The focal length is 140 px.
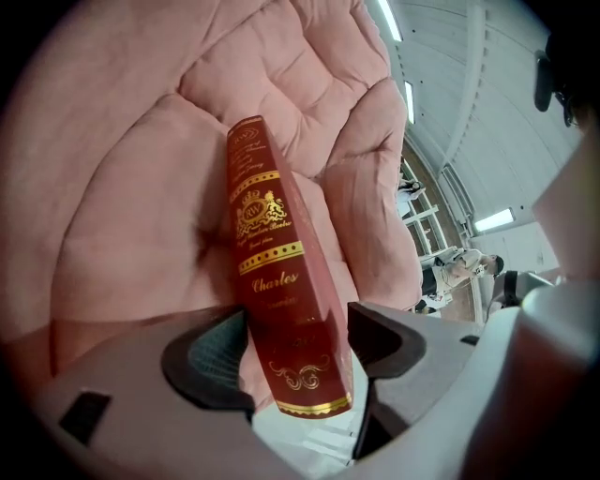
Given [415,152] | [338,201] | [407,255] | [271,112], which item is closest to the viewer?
[271,112]

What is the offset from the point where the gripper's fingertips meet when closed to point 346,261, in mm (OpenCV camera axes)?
(102, 0, 208)

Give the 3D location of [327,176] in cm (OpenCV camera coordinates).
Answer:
(8.0, -17.5, 37.8)

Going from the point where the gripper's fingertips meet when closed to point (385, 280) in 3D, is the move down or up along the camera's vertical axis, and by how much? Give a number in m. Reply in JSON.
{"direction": "down", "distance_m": 0.039}

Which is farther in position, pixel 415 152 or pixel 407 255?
pixel 415 152

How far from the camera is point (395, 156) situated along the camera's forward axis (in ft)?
1.13

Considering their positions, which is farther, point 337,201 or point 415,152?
point 415,152

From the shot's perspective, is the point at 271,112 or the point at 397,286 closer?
the point at 271,112

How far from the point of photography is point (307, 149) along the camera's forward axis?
1.017 feet

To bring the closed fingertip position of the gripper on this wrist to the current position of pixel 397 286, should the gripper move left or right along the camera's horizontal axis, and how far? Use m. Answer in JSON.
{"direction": "right", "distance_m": 0.212}

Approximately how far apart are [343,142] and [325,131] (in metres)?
0.07

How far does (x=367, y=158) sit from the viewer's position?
1.123 feet

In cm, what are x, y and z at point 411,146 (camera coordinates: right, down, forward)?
(340.5, -279.9, 319.1)

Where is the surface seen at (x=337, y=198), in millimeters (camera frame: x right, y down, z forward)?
(98, -102, 346)

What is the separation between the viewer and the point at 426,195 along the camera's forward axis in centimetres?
270.0

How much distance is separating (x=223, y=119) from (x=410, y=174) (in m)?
4.33

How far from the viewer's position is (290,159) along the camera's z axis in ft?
1.00

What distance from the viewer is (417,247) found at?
295.2cm

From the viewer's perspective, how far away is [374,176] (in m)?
0.32

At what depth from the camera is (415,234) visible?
3.01 metres

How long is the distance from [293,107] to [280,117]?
0.05 meters

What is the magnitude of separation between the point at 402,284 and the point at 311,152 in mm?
380

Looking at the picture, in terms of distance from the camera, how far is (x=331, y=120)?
30.1 centimetres

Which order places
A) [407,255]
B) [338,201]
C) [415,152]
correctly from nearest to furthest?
[407,255] → [338,201] → [415,152]

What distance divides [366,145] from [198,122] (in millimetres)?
416

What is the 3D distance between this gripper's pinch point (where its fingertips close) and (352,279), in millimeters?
226

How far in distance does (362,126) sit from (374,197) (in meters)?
0.23
